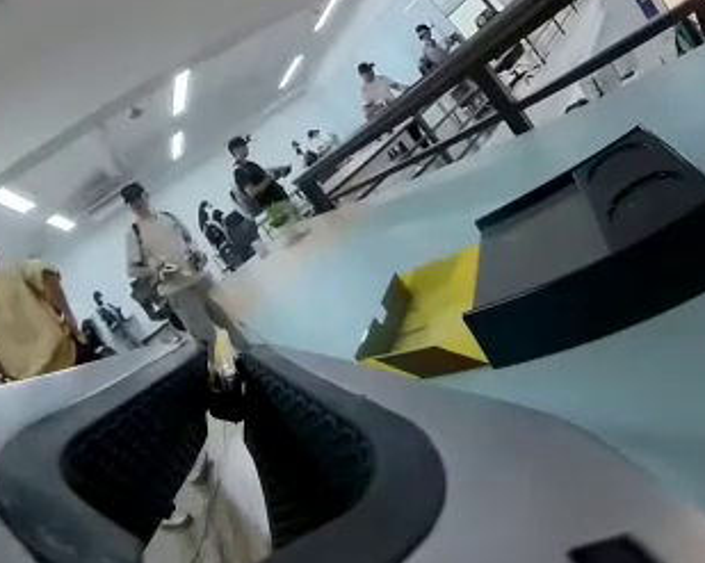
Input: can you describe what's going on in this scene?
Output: a gripper with dark ridged jaws is held over a pale tabletop in a bright room, and the view is tilted. a black and yellow open container sits on the table, and several people in caps are standing around in the background. there are dark railings and a small green plant too.
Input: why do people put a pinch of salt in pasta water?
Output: it seasons the pasta while it cooks.
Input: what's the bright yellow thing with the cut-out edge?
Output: an open box or box sleeve
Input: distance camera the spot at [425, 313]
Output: about 1.8ft
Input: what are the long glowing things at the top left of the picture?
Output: ceiling lights
